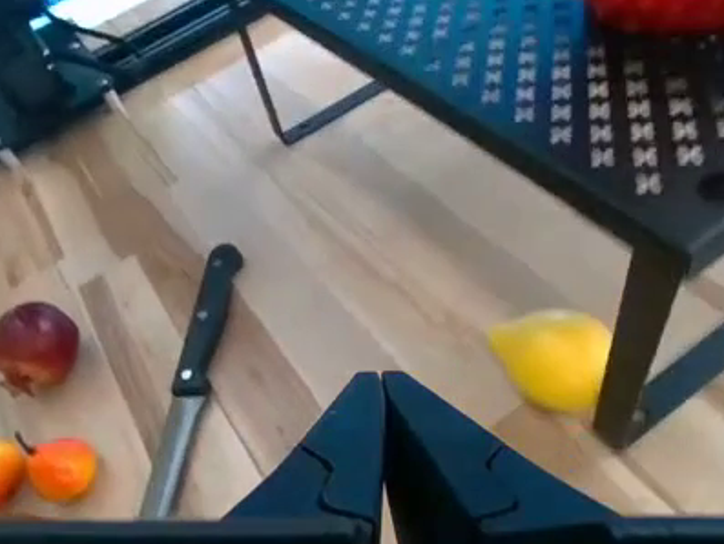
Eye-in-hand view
What's the z-distance of the spot at pixel (x=143, y=146) from the camera? Approx. 49 cm
Determine whether the spot at pixel (x=121, y=61) is located at a distance greater than 120 cm from the camera. Return a boolean. False
Estimate the distance between the camera and the spot at pixel (x=595, y=431). Approx. 26 cm
What depth does the camera see the spot at pixel (x=573, y=309) at? Approx. 31 cm
distance from camera to the spot at pixel (x=86, y=471)? Approx. 29 cm
Estimate how far the spot at pixel (x=165, y=362) lies from the spot at pixel (x=143, y=146) in the physical scene. Approx. 23 cm
